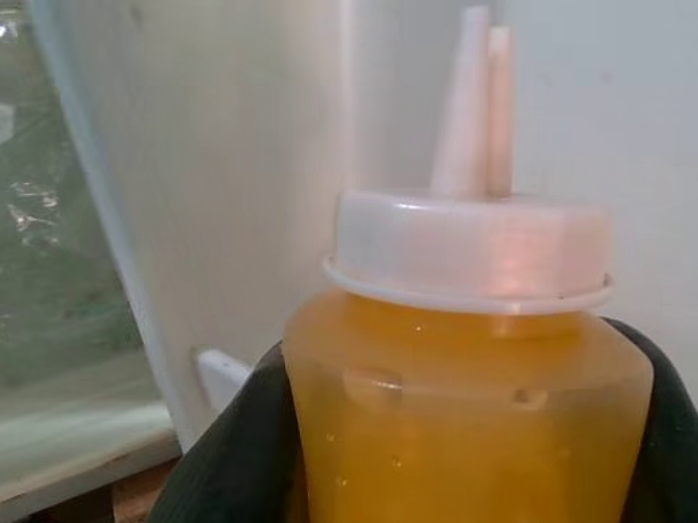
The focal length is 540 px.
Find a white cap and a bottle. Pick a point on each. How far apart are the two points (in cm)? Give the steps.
White cap: pixel (475, 249), depth ≈ 5.8 cm
Bottle: pixel (472, 409), depth ≈ 5.6 cm
Offset in the image plane ≈ 1.7 cm
Depth offset = 5.8 − 5.6 = 0.2 cm
Distance = √(offset in the image plane² + depth offset²) = √(1.7² + 0.2²) = 1.7 cm
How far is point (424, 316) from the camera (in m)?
0.06
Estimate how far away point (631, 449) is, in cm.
6.3
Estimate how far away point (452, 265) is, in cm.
5.9
